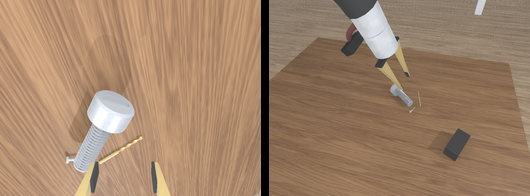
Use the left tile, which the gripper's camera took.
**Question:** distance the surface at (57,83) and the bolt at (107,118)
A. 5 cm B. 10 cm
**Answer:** A

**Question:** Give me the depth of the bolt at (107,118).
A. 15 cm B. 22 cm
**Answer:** A

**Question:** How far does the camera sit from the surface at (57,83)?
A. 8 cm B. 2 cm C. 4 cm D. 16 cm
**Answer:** D

